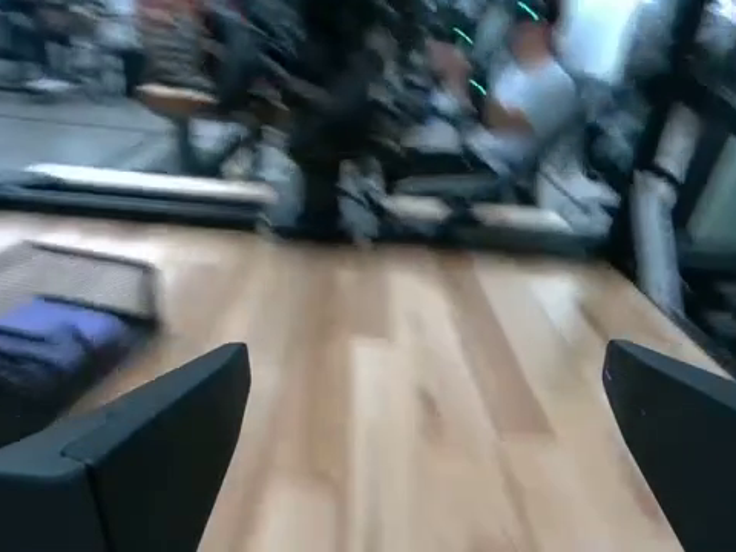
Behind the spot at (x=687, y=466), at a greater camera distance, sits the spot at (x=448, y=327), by 0.350 metres.
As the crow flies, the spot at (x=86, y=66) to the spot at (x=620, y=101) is 5.175 metres.
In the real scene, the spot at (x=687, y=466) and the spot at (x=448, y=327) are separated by 0.351 metres, point to point.
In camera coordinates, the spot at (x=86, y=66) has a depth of 4.545 metres.
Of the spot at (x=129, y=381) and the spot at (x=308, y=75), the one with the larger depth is the spot at (x=308, y=75).
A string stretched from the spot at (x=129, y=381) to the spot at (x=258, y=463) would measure 0.115 metres.
